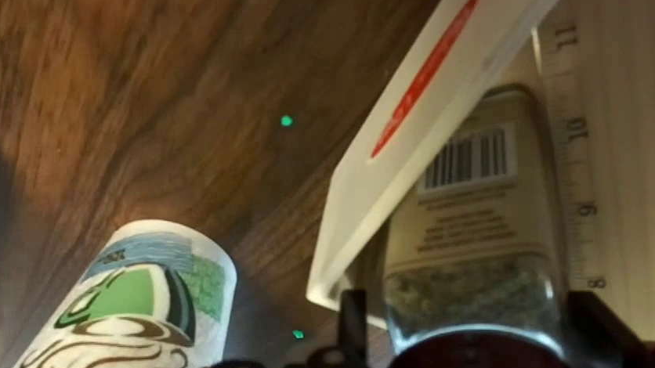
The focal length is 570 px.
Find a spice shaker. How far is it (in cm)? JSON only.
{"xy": [471, 265], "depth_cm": 13.7}
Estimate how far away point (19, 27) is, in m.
0.189
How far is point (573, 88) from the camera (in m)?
0.151
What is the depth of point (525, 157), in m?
0.152
